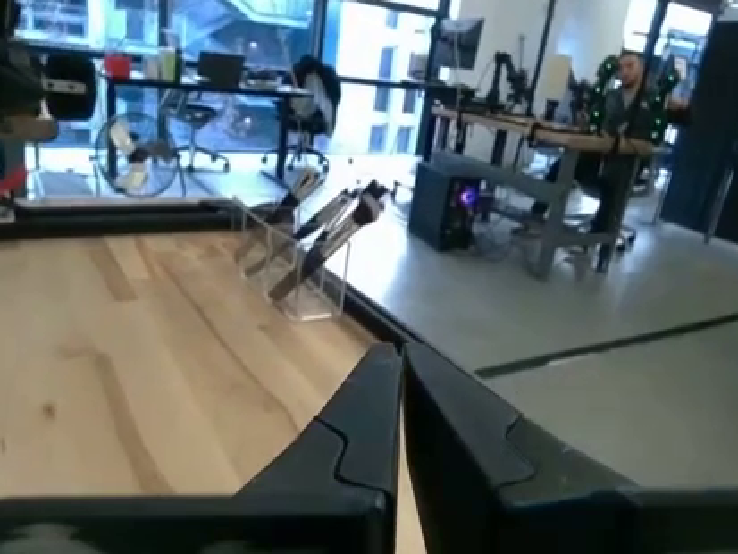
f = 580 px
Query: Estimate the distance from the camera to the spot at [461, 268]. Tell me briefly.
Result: 3.35 meters.
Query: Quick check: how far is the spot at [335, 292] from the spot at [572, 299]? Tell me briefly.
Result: About 2.79 meters.
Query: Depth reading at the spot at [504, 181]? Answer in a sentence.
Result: The depth is 3.44 meters.
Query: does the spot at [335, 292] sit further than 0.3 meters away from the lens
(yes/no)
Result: yes
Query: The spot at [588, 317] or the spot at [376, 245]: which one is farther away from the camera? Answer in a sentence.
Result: The spot at [376, 245] is the farther one.
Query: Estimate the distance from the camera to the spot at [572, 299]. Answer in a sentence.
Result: I'd say 3.12 meters.
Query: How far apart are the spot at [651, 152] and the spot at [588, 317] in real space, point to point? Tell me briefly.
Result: Around 1.27 meters.
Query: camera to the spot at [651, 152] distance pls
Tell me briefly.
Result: Depth: 3.51 meters.
